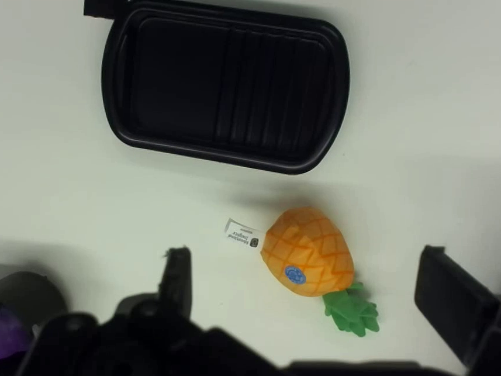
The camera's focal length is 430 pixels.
distance from camera to the white tag at <242, 234> (inches): 19.9
the round orange pineapple toy at <304, 252> real width (inches): 3.0
